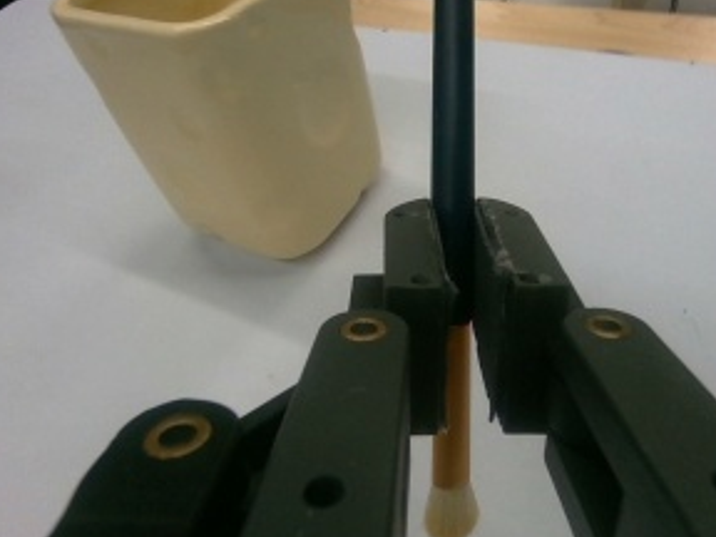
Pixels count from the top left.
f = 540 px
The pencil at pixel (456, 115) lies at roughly 8.4 centimeters from the camera.
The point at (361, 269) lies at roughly 23.7 centimeters from the camera.
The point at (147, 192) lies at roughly 30.7 centimeters from the camera.
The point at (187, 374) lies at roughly 22.1 centimeters from the camera.
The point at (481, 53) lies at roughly 34.0 centimeters from the camera.
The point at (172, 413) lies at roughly 6.4 centimeters from the camera.
